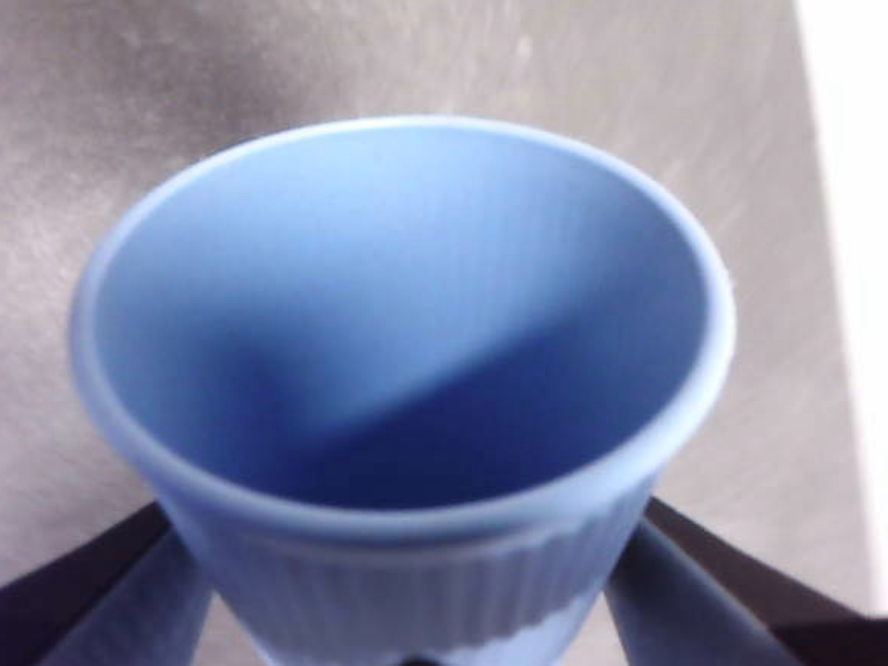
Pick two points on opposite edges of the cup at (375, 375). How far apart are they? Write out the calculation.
Physical size: about 7.7 cm
Edges: (234, 612), (523, 128)
Size in the image = sqrt((523 - 234)^2 + (612 - 128)^2) = 564 px
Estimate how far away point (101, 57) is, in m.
0.202
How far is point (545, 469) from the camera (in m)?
0.126
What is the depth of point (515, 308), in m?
0.118
